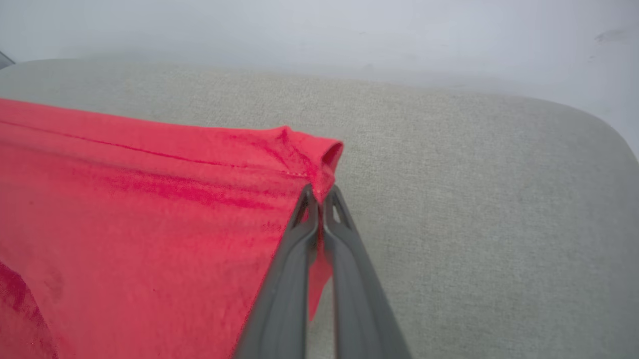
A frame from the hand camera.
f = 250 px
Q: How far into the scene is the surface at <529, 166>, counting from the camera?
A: Around 25.9 centimetres
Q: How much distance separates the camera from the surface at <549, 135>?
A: Around 28.1 centimetres
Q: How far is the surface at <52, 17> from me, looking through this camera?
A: Around 52.0 centimetres
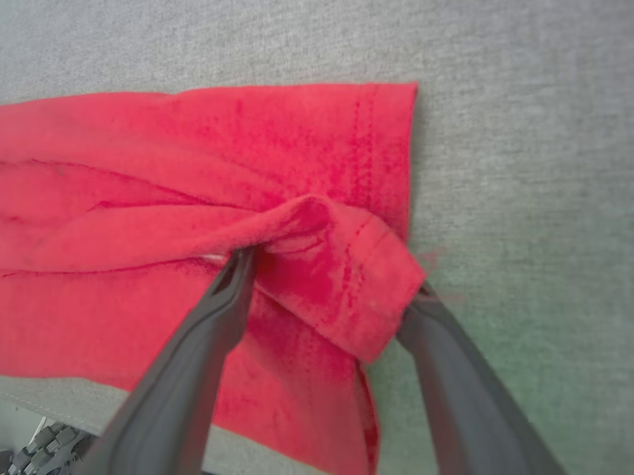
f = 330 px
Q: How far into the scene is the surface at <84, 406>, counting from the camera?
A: Around 16.5 centimetres
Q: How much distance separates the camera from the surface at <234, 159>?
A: Around 12.0 centimetres
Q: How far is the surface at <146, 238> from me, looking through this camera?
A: Around 12.4 centimetres
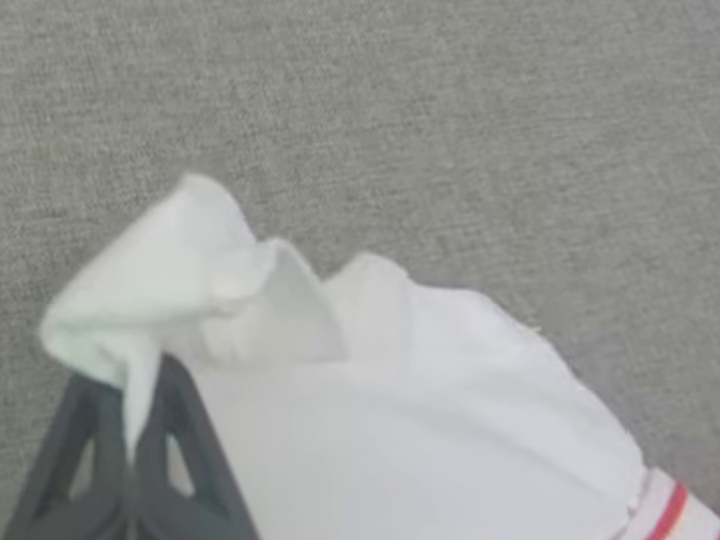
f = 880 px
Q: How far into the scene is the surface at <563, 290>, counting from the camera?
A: Around 22.7 centimetres
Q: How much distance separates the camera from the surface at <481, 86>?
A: Around 24.1 centimetres
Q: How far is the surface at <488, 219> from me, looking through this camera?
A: Around 22.6 centimetres
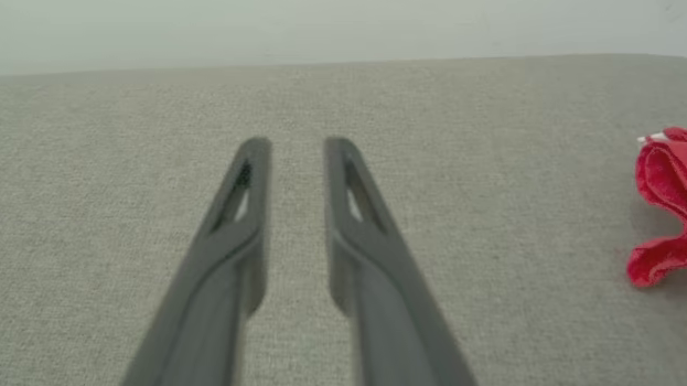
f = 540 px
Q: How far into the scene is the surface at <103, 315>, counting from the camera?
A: Around 27.6 centimetres
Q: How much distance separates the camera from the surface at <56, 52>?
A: Around 68.4 centimetres
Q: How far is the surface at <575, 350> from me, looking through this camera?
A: Around 26.6 centimetres
